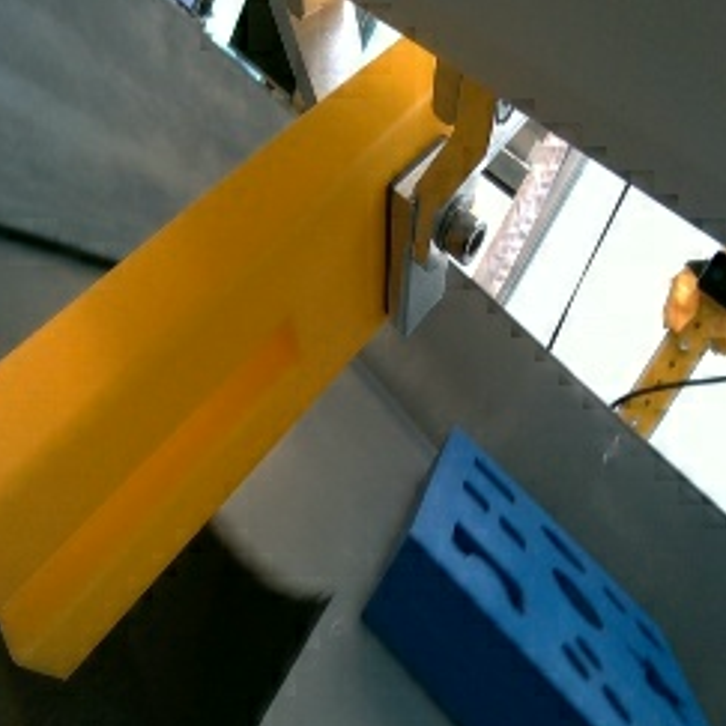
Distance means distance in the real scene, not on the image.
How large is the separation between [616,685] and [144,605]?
0.266 meters

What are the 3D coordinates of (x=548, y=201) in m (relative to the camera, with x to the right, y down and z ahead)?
(0.233, -0.152, 0.585)

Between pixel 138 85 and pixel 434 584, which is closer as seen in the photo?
pixel 434 584

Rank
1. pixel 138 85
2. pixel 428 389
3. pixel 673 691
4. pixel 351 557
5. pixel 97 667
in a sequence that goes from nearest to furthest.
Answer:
pixel 97 667 < pixel 351 557 < pixel 673 691 < pixel 138 85 < pixel 428 389

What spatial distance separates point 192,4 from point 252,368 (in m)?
4.209

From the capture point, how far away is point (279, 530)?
0.267 m

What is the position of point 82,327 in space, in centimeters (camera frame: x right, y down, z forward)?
(-5.3, -0.5, 8.7)

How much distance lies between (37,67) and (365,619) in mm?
347

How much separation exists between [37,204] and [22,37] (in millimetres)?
87

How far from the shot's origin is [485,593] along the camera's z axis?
25.0 cm

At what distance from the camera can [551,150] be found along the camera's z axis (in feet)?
1.924

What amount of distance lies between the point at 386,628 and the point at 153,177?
12.66 inches

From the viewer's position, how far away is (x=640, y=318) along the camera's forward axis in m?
0.667

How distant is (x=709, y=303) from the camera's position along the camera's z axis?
0.494 meters

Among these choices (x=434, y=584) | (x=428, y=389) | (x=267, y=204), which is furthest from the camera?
(x=428, y=389)

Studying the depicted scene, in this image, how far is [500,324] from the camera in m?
0.550

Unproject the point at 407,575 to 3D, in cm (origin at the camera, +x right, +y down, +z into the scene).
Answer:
(2.4, 8.5, 24.9)

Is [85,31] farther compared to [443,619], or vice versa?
[85,31]

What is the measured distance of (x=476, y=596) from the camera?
0.243 meters

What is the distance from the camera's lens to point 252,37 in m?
2.940

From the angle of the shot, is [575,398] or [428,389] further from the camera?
[428,389]

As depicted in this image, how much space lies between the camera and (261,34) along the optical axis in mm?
2910

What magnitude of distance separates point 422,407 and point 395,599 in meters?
0.320
